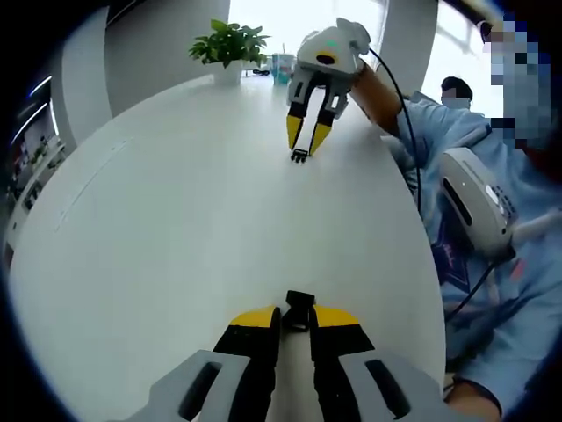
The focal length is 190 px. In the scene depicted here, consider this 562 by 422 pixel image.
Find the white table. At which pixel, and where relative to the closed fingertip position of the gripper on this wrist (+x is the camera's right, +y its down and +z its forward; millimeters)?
[176,220], offset (-112, -50, 39)

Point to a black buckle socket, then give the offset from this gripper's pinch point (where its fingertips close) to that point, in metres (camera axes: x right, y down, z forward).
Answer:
[299, 307], offset (0.010, 0.009, -0.007)

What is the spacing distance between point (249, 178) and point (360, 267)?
15.3cm

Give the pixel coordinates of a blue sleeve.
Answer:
[439,123]

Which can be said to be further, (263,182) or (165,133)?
(165,133)

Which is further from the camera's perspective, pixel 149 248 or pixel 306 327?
pixel 149 248

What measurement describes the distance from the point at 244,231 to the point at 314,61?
8.76 inches

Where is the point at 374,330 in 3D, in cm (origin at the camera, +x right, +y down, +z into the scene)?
(6.5, 8.4, 11.4)

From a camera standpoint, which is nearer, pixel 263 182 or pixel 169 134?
pixel 263 182

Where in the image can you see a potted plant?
(228, 46)

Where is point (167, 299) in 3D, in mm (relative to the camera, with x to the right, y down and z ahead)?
(-97, 63, 114)

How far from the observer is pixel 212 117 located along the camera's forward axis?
0.343 metres

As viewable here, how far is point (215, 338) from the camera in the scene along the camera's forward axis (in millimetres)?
103

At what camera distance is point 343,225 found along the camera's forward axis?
0.582ft

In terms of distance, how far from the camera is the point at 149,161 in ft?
0.751

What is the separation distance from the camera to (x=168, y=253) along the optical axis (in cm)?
14.0

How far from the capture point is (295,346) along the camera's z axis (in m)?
0.106

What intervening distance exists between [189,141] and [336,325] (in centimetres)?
33.1

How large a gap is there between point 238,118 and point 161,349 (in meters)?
0.398

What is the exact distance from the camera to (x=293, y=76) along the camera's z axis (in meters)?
0.200

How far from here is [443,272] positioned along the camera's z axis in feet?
0.576
